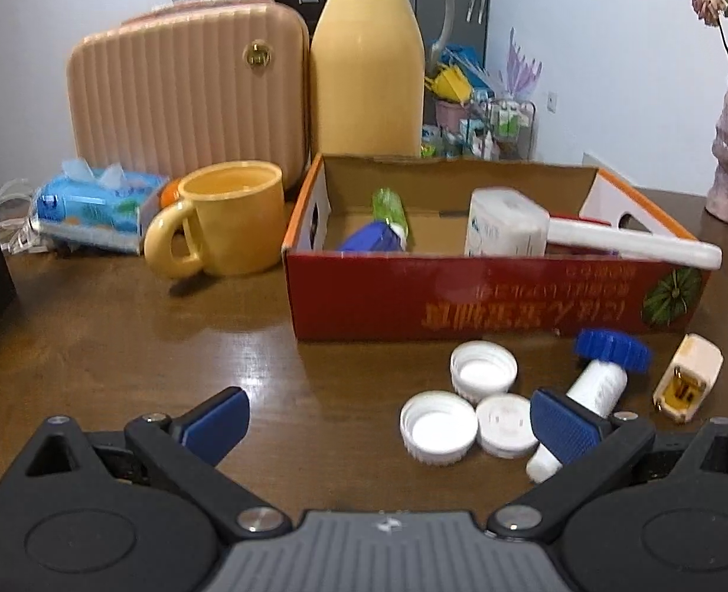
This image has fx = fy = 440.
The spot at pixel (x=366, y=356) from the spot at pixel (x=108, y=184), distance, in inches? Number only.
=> 12.8
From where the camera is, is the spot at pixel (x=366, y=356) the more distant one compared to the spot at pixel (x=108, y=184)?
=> No.
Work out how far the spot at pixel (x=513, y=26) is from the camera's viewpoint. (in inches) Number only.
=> 79.9
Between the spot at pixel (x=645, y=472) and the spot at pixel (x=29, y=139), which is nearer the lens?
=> spot at pixel (x=645, y=472)
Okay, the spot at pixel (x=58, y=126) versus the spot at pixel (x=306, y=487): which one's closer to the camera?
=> spot at pixel (x=306, y=487)
